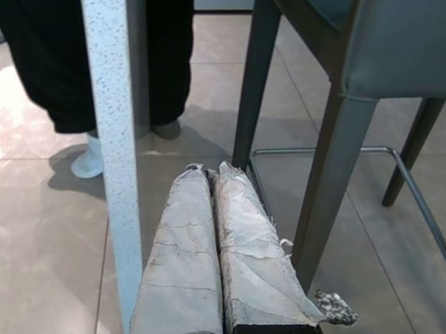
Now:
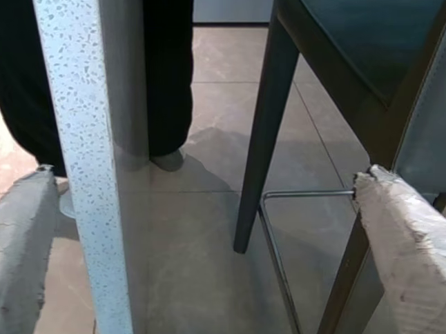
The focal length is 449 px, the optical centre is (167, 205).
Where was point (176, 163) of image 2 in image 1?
[174, 132]
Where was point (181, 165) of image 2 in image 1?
[179, 134]
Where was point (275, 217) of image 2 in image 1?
[263, 172]
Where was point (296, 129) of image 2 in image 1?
[285, 103]
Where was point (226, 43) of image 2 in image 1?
[220, 28]
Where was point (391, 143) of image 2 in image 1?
[340, 58]
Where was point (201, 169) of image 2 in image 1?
[198, 137]
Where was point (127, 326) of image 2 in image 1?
[137, 233]
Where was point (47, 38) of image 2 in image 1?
out of view
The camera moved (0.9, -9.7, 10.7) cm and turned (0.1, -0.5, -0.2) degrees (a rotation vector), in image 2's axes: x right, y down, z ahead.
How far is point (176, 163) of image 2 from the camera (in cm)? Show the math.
Same point in image 1: (174, 132)
Lens distortion: small
Without the rotation = (174, 132) rotated by (-0.1, 0.5, 0.2) degrees = (178, 133)
Shift in y = 133 - 163 = -30 px
Pixels from centre = 133 - 205 = -72 px
Depth = (focal length · move down - pixels from centre · move ahead) / shift = (449 · (-9.7) - (-72) · 10.7) / (-30) = (-4355.3 - (-770.4)) / (-30) = -3584.9 / (-30) = 119.5 cm
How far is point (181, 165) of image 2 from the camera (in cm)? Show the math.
Same point in image 1: (179, 134)
Lens distortion: small
Without the rotation = (179, 134) rotated by (-0.1, 0.5, 0.2) degrees = (183, 135)
Shift in y = 135 - 165 = -30 px
Pixels from centre = 135 - 205 = -70 px
Depth = (focal length · move down - pixels from centre · move ahead) / shift = (449 · (-9.7) - (-70) · 10.7) / (-30) = (-4355.3 - (-749)) / (-30) = -3606.3 / (-30) = 120.2 cm
